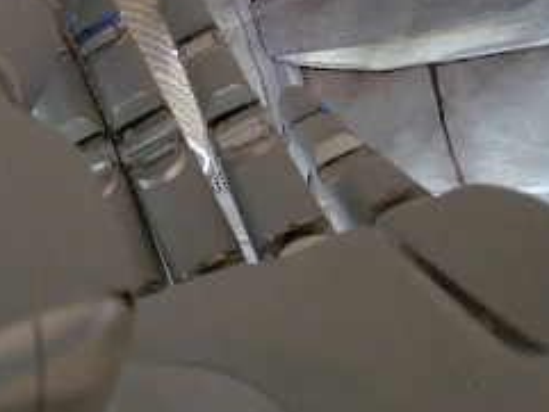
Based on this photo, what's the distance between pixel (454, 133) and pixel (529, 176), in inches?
Roughly 3.0 in.
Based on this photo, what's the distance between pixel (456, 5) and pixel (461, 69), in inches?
Roughly 2.2 in.
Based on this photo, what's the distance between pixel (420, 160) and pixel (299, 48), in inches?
Roughly 7.1 in.
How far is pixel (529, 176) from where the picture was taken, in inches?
Roughly 22.8 in.
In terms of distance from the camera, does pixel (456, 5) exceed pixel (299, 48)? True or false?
False.
